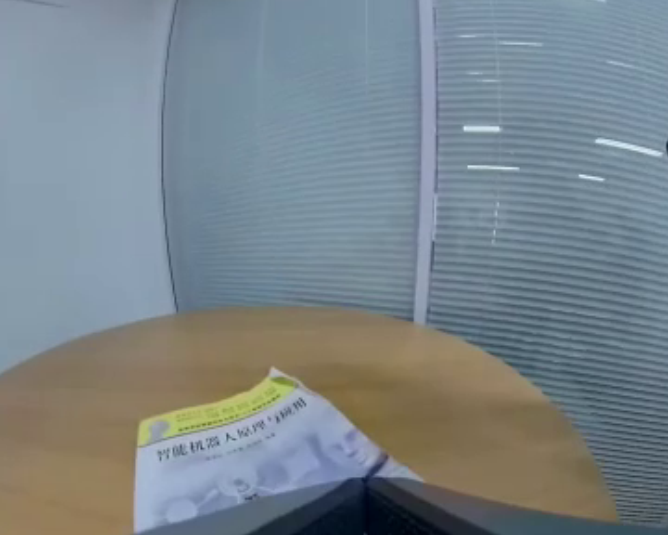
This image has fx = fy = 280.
### Say the depth of the surface at [565, 502].
132 mm

### Any idea how far the surface at [244, 125] is from the surface at [308, 400]?
998 mm

### If you measured from the camera, would the book at pixel [236, 446] or the surface at [119, 316] be closer?
the book at pixel [236, 446]

### Need depth of the surface at [244, 125] from the camera.
985 mm

### The surface at [308, 400] — depth?
292 mm

### Tell me how far into the scene the surface at [347, 300] sits, measured from the camera.
849 mm

### Report the point-to-point distance between the book at pixel [236, 446] and the surface at [385, 238].
656 mm

### Camera-wise, the surface at [440, 426] or the surface at [385, 238], which is closer?
the surface at [440, 426]

